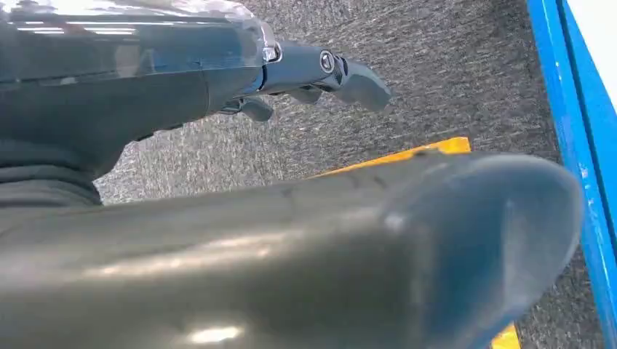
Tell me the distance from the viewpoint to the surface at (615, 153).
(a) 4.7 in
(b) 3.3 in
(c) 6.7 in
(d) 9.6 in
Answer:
d
